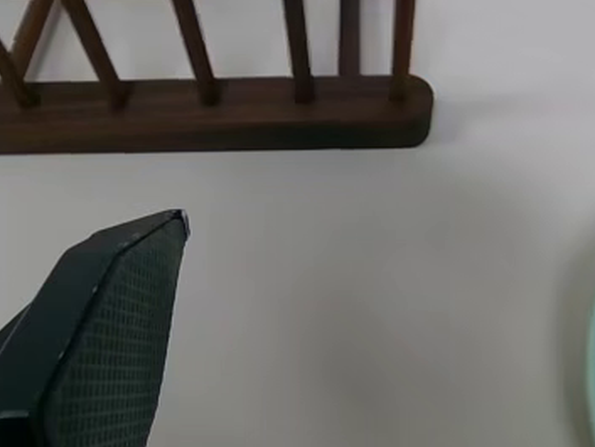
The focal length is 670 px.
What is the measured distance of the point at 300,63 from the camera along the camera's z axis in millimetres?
228

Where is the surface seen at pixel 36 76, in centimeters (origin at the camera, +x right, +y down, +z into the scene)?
(-11.1, -6.3, 28.5)

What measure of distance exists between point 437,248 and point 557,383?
0.06 m

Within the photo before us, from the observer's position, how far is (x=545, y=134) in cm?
24.6

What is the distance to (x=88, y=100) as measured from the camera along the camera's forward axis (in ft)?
0.85

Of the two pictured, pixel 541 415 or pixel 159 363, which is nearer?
pixel 159 363

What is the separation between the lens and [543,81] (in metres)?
0.26

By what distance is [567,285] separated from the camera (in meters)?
0.22

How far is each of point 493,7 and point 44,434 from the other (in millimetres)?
264

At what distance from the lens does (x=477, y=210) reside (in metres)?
0.23

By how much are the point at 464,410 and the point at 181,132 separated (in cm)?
13.9

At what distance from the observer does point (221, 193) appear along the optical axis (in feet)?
0.81

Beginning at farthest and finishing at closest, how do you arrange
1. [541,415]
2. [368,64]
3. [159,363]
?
[368,64] > [541,415] > [159,363]

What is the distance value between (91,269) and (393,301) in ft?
0.51

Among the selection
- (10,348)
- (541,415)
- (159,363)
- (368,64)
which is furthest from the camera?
(368,64)

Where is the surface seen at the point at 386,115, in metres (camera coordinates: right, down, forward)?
(0.033, -0.039, 0.240)

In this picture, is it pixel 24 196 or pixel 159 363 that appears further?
pixel 24 196

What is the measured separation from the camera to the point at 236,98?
0.815 feet

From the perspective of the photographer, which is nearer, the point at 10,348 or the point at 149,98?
the point at 10,348

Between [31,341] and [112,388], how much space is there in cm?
1.2

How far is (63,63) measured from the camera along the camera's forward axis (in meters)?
0.29

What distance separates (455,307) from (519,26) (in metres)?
0.13

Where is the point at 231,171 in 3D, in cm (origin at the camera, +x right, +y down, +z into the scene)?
(-2.5, -2.0, 25.2)
